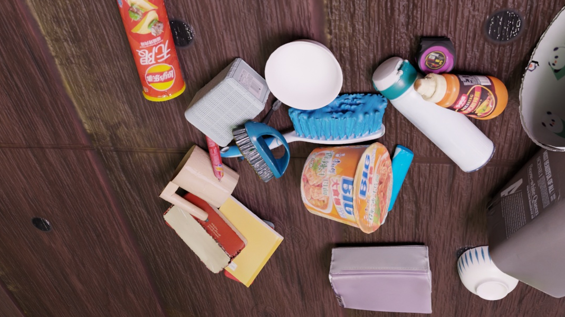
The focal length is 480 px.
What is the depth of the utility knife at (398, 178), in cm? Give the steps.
Edge pixels: (408, 148), (387, 211)
Actual size parallel to the image plane ~ 12.1 cm
Apparent size = sqrt((408 - 387)**2 + (211 - 148)**2) = 66 px
Depth = focal length * actual size / apparent size = 480 * 12.1 / 66 = 88.0 cm
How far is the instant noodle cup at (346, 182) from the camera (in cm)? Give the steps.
Edge pixels: (300, 187), (392, 187)
Actual size parallel to the image plane ~ 15.7 cm
Apparent size = 392 - 300 = 92 px
Depth = focal length * actual size / apparent size = 480 * 15.7 / 92 = 81.9 cm
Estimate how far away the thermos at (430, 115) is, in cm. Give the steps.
Edge pixels: (380, 64), (485, 164)
Actual size parallel to the image plane ~ 22.9 cm
Apparent size = sqrt((485 - 380)**2 + (164 - 64)**2) = 145 px
Depth = focal length * actual size / apparent size = 480 * 22.9 / 145 = 75.8 cm
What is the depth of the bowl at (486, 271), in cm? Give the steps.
Edge pixels: (463, 252), (503, 297)
Actual size parallel to the image plane ~ 12.1 cm
Apparent size = sqrt((503 - 463)**2 + (297 - 252)**2) = 60 px
Depth = focal length * actual size / apparent size = 480 * 12.1 / 60 = 96.8 cm
